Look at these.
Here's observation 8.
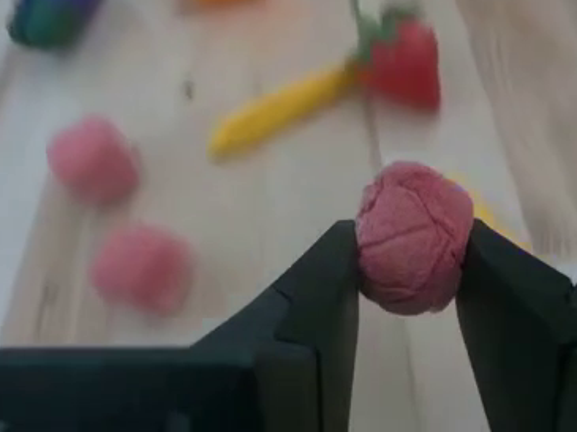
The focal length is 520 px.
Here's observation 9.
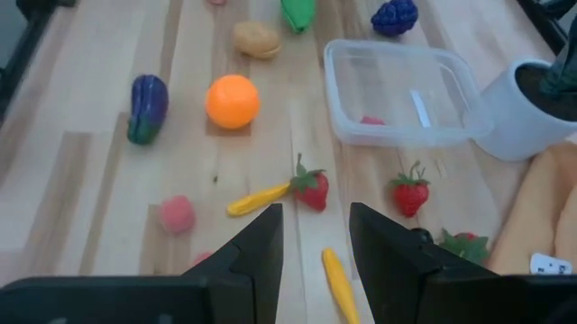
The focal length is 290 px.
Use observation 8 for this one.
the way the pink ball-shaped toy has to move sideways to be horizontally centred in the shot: left.
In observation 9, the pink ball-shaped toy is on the left.
